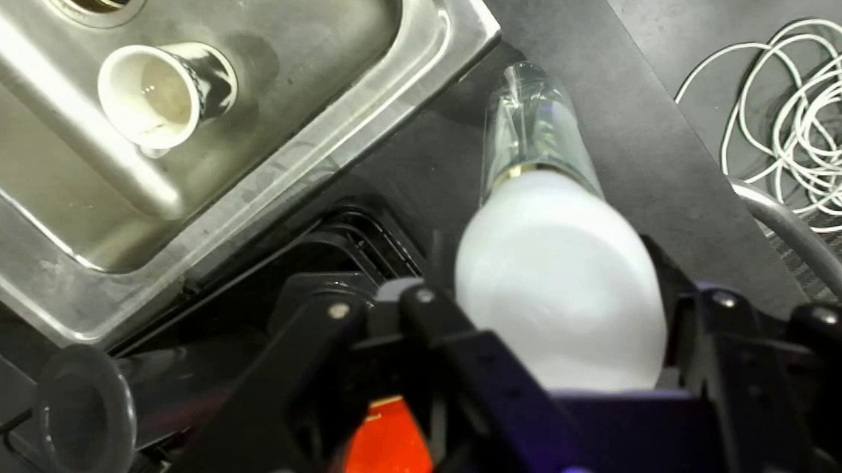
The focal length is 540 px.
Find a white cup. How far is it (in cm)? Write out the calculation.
Position in the image: (166, 86)
Endpoints: (111, 122), (215, 49)
Span in the image = √((215 − 111)² + (122 − 49)²) = 127 px
True span ≈ 10.9 cm
Distance from the camera = focal length × true span / span in the image = 540 × 10.9 / 127 = 46.3 cm
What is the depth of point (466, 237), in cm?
13.8
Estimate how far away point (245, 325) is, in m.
0.414
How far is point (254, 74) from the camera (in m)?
0.512
